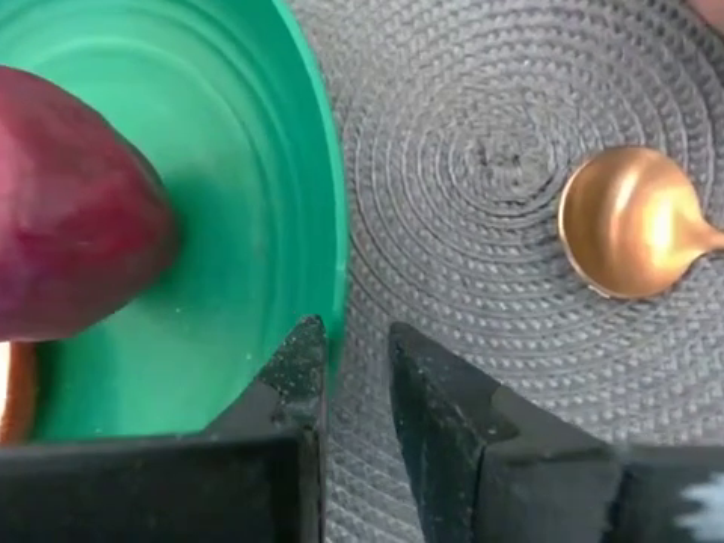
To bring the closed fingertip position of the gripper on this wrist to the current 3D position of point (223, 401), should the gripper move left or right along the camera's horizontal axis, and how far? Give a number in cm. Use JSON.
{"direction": "left", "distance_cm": 4.2}

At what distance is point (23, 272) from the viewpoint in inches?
3.78

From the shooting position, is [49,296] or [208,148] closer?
[49,296]

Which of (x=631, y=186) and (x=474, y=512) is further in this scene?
(x=631, y=186)

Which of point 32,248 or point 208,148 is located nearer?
point 32,248

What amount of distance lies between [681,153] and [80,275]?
0.159 metres

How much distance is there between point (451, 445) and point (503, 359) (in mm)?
72

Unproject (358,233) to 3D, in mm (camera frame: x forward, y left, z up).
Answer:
(157, 2, 12)

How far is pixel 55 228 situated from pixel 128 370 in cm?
7.0

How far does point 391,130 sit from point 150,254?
0.084 metres

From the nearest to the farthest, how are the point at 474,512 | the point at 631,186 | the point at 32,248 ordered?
the point at 474,512
the point at 32,248
the point at 631,186

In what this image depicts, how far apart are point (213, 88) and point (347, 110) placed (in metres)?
0.044

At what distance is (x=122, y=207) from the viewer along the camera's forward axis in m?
0.115

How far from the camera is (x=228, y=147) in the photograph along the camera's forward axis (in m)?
0.152

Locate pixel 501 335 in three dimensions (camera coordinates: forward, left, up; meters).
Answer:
(0.144, -0.039, -0.018)

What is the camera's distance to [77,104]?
0.372 ft

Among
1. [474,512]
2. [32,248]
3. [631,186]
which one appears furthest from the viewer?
[631,186]

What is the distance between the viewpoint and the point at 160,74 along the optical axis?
0.161 meters

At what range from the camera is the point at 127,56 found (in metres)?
0.164

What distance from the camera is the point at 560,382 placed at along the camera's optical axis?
0.458 feet

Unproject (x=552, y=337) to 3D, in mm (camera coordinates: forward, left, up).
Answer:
(142, -53, -18)

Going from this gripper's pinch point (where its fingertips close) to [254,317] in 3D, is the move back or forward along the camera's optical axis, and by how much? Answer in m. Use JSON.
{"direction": "forward", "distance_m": 0.034}

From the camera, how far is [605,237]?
5.17 inches

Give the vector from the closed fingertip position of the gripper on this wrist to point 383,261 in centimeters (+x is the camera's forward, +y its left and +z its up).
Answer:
(4.5, -0.6, 2.2)

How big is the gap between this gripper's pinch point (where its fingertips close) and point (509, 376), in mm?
54

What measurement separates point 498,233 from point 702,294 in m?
0.053

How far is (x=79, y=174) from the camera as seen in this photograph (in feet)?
0.343
